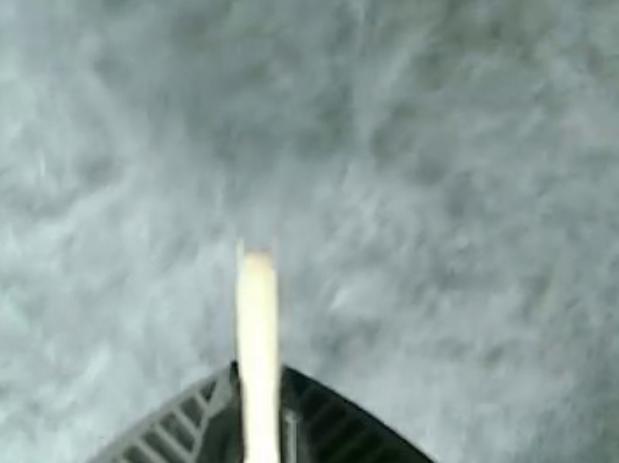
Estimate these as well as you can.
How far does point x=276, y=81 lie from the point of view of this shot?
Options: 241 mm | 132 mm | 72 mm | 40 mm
132 mm
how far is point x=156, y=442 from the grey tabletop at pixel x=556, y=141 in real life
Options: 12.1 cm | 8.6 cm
8.6 cm
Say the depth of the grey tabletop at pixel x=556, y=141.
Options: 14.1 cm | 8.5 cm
14.1 cm
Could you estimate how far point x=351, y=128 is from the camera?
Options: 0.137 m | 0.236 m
0.137 m
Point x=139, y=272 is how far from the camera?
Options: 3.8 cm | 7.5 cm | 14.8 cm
14.8 cm
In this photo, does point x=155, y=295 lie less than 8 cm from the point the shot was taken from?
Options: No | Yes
No
